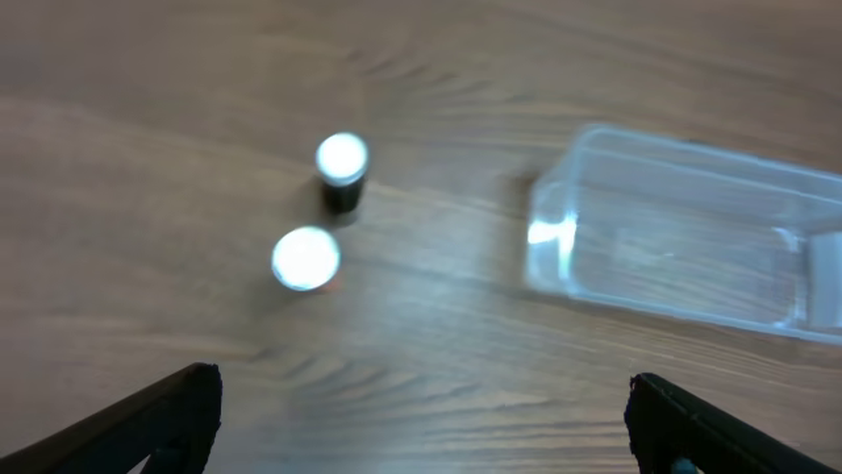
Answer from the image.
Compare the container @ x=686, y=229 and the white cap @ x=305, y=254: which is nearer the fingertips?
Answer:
white cap
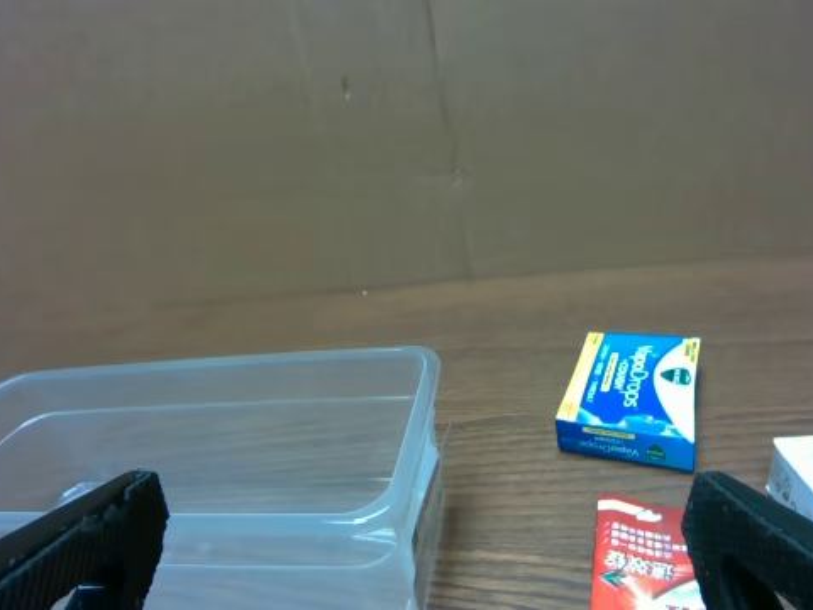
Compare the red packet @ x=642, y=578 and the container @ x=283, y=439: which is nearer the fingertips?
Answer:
red packet
